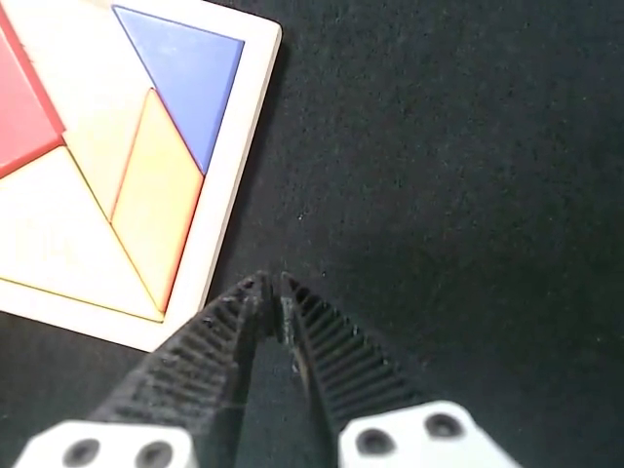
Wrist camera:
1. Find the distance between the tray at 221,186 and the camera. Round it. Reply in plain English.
The range from the camera to the tray at 221,186 is 6 in.
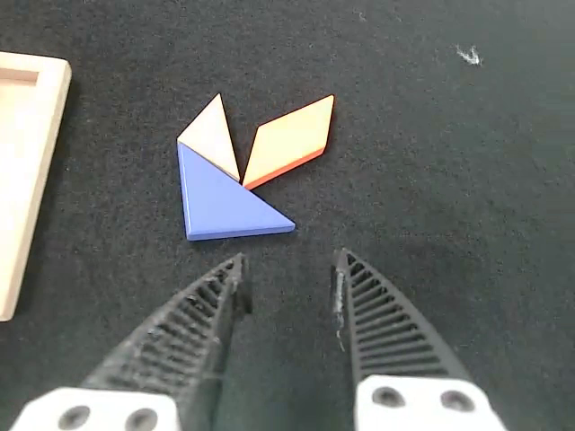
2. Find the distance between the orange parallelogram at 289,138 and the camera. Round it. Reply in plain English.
The range from the camera to the orange parallelogram at 289,138 is 8 in.
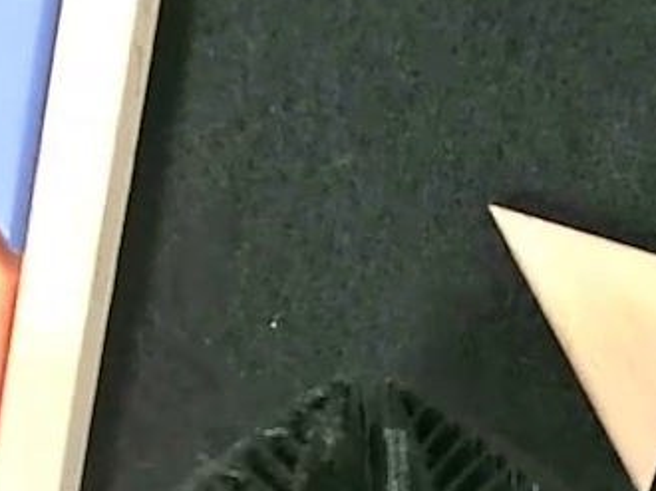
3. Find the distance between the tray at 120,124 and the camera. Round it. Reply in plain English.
The range from the camera to the tray at 120,124 is 5 in.
